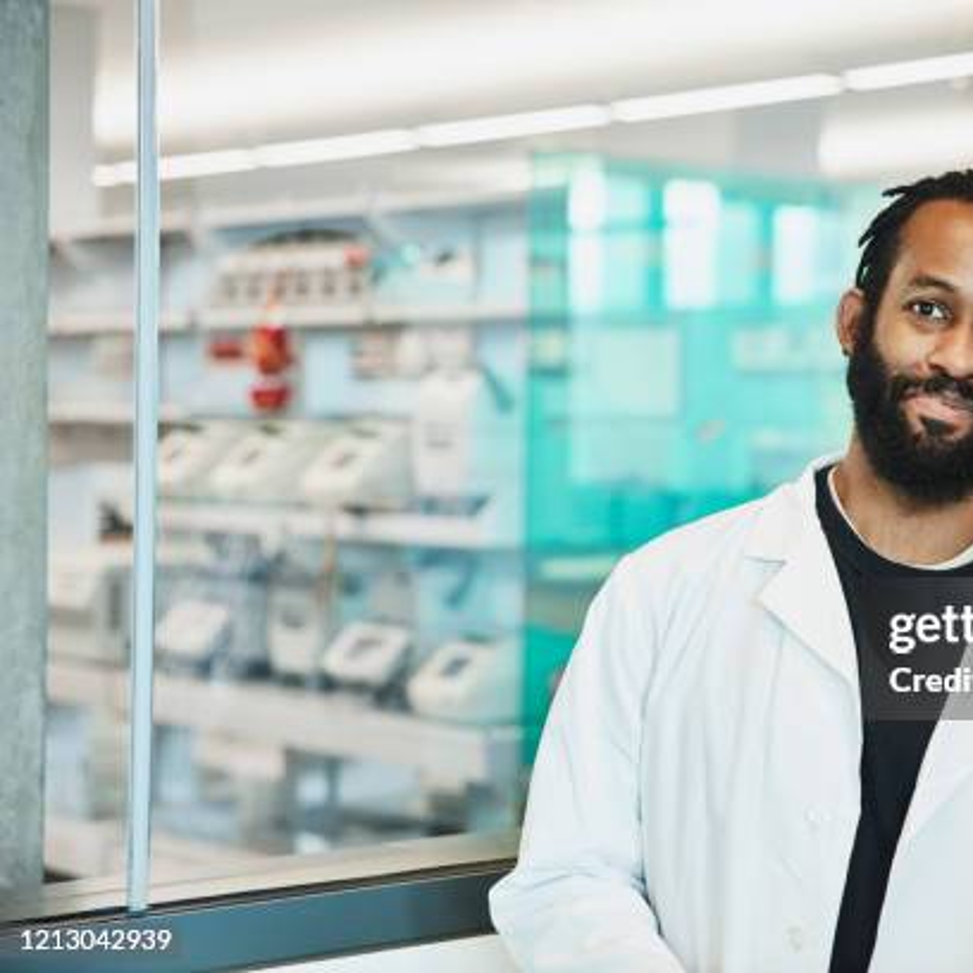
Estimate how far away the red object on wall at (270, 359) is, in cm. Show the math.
Edges: (270, 303), (273, 414)
Physical span ≈ 38.6 cm
Apparent span = sqrt((273 - 270)^2 + (414 - 303)^2) = 111 px
Focal length ≈ 1740 px
Distance from the camera = focal length * physical span / apparent span = 1740 * 38.6 / 111 = 605.1 cm
